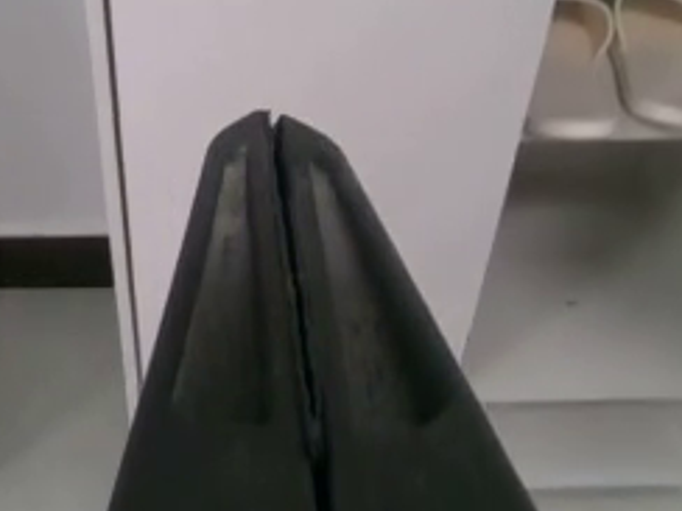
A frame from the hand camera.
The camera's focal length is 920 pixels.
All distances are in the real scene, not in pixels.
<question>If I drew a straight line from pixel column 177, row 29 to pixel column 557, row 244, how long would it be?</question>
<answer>About 489 mm, straight-line.</answer>
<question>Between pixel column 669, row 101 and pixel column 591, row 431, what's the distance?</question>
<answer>About 327 mm.</answer>
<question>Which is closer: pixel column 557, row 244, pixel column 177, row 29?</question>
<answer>Pixel column 177, row 29 is nearer.</answer>
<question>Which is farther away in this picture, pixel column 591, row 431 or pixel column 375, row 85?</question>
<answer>It would be pixel column 591, row 431.</answer>
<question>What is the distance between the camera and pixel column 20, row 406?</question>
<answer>The depth is 863 mm.</answer>
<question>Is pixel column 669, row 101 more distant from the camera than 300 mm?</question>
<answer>Yep</answer>
